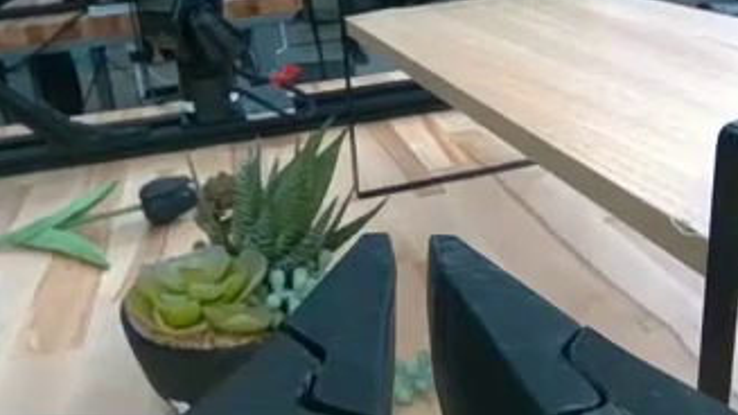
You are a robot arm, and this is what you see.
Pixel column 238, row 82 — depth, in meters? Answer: 0.790m
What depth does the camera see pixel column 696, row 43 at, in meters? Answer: 0.375m
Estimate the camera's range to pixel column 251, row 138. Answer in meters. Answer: 0.744m
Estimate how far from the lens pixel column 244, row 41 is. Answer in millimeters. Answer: 747mm
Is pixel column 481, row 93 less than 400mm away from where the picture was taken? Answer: yes
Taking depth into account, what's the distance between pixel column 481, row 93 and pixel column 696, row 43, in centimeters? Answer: 12.8cm
